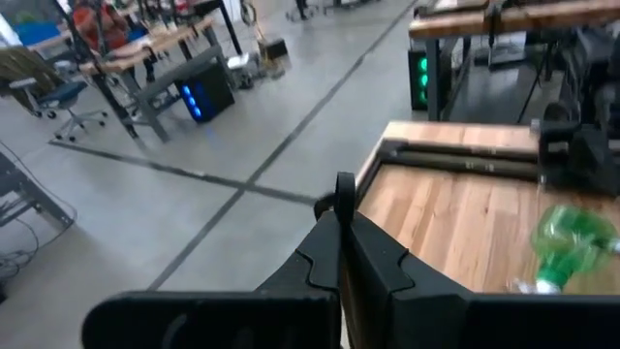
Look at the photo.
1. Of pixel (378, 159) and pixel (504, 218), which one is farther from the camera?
pixel (378, 159)
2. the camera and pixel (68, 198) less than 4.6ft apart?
no
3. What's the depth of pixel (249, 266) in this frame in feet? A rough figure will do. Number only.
6
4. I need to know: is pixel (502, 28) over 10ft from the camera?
no
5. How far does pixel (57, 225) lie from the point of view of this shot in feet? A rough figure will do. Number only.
8
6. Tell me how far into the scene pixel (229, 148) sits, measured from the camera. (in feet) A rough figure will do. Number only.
9
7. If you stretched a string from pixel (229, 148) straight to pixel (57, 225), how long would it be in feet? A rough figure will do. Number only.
5
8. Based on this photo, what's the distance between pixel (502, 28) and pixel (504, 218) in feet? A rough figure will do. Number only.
4
